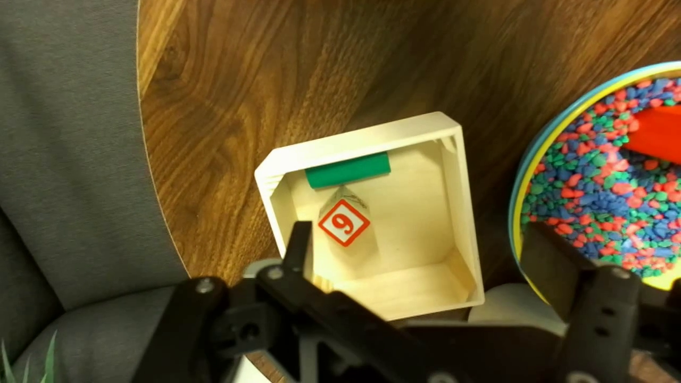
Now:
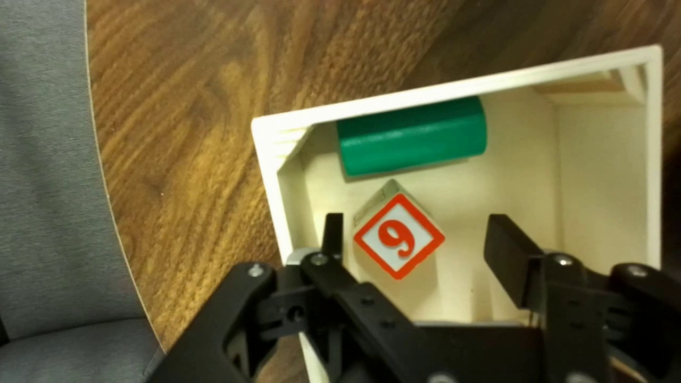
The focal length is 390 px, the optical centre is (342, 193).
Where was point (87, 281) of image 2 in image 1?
[124, 258]
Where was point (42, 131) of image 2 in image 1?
[69, 134]
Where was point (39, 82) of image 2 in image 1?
[61, 92]
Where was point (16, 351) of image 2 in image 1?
[74, 318]
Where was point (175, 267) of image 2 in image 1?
[209, 258]
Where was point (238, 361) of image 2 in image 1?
on the gripper
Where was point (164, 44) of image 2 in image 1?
[189, 129]
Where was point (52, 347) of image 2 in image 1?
[103, 313]
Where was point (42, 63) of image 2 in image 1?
[61, 75]
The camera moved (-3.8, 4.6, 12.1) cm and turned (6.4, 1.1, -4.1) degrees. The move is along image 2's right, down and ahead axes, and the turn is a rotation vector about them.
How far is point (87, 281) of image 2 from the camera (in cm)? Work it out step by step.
Match in image 1: (124, 258)
Lens distortion: small
Without the rotation = (124, 258) rotated by (-6.4, -1.1, 4.1) degrees = (103, 288)
Parallax in x = 103 - 87 = 16 px
Pixels from centre = 103 - 342 = -239 px
Depth = (focal length * move right - pixels from centre * move ahead) / parallax = (390 * (-3.8) - (-239) * 12.1) / 16 = (-1482 - (-2891.9)) / 16 = 1409.9 / 16 = 88.1 cm
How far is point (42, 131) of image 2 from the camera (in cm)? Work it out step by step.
Match in image 1: (69, 134)
Lens distortion: small
Without the rotation = (69, 134) rotated by (-6.4, -1.1, 4.1) degrees = (65, 158)
Parallax in y = 158 - 131 = 27 px
Pixels from centre = 158 - 193 = -35 px
Depth = (focal length * move down - pixels from centre * move ahead) / parallax = (390 * 4.6 - (-35) * 12.1) / 27 = (1794 - (-423.5)) / 27 = 2217.5 / 27 = 82.1 cm
